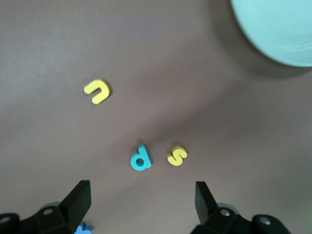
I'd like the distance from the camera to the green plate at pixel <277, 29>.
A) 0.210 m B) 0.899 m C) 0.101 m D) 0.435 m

A)

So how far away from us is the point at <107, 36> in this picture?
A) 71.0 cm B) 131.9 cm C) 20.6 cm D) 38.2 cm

C)

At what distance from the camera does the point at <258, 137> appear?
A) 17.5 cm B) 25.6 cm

B)

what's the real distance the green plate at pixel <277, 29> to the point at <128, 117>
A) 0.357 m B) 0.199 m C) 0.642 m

B)

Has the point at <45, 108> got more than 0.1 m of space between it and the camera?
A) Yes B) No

A)

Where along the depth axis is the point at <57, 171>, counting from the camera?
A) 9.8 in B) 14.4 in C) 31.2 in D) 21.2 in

A)

